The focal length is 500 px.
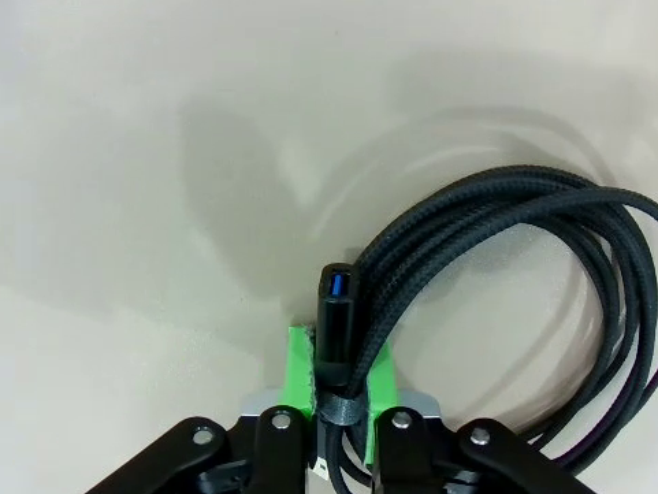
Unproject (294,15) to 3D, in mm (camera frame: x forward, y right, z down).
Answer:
(116, -9, -59)

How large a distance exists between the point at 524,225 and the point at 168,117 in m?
0.11

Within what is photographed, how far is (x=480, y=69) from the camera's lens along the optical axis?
4.96 inches

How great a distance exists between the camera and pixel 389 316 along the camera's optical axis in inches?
5.23

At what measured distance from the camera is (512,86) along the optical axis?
12.9 cm

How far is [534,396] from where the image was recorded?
0.586ft

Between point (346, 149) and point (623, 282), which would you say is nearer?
point (346, 149)

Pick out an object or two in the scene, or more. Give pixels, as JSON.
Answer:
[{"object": "black braided cable coil", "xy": [423, 241]}]

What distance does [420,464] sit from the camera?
0.09 meters

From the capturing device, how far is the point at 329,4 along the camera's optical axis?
11.6 cm

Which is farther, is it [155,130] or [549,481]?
[155,130]

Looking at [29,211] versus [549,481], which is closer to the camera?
[549,481]

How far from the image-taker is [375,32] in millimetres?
120

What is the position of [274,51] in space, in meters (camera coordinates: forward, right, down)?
(0.120, -0.014, -0.050)

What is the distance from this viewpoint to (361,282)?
141mm

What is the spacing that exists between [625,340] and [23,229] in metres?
0.22
